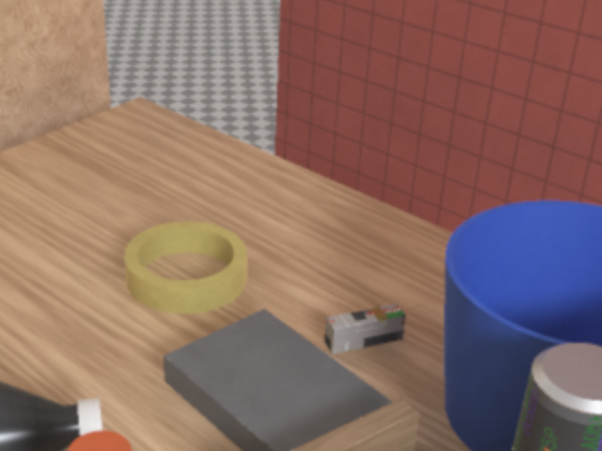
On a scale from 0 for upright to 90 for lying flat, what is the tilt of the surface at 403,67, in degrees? 0
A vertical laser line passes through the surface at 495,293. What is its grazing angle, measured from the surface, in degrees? 7
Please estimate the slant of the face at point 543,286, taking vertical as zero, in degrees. 7
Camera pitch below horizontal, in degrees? 31
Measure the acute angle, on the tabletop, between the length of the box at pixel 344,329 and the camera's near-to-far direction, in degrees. 67
